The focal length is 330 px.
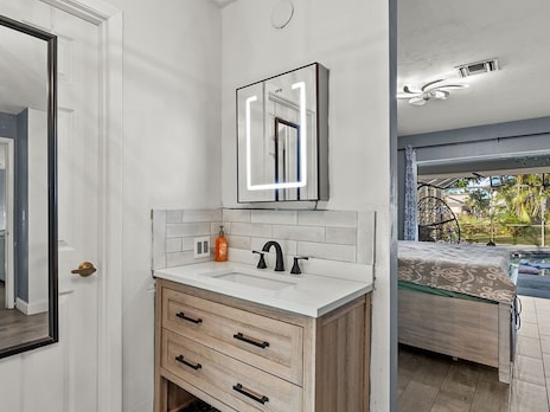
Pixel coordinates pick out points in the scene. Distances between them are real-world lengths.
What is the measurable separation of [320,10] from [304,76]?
38 cm

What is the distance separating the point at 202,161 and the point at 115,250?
2.58 ft

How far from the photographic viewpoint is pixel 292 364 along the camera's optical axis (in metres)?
1.22

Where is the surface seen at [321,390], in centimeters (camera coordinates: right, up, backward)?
(17, -68, -120)

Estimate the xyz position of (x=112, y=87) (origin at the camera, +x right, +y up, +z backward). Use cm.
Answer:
(-80, 58, -159)

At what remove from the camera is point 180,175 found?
1.94 m

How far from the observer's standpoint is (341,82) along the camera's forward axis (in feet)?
5.66

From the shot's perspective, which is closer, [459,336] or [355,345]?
[355,345]

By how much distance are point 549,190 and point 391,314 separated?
6546 millimetres

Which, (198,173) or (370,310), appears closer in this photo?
(370,310)

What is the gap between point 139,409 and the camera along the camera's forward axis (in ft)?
5.44

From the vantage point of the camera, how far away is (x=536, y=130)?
17.0 feet

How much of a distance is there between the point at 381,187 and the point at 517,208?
642cm

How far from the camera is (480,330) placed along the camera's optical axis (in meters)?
2.71

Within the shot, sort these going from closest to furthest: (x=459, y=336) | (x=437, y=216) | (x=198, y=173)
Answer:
(x=198, y=173) < (x=459, y=336) < (x=437, y=216)

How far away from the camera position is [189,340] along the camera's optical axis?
1.58 m

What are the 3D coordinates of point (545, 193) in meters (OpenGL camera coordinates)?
(4.87, 0.21, -6.38)

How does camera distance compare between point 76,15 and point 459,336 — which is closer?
point 76,15

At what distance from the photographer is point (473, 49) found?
3.08m

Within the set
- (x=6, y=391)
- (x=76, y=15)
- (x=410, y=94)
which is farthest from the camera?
(x=410, y=94)

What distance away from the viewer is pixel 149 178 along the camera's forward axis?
5.81 feet

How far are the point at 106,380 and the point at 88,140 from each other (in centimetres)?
119

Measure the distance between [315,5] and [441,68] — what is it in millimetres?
2185
